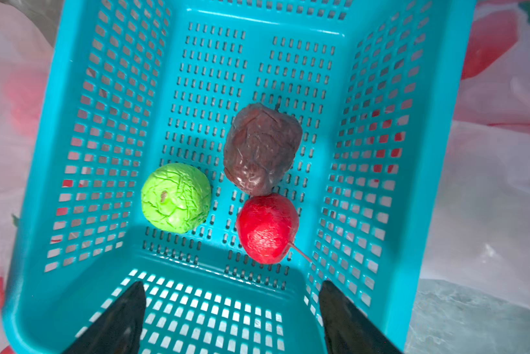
(1) How far does the TCP still need to travel forward to reach the level of the basket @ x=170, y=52?
(A) 12cm
(B) 22cm
Solution: B
(2) vertical offset, wrist-cam image, gripper line to the basket
(A) down 9cm
(B) up 9cm
Solution: B
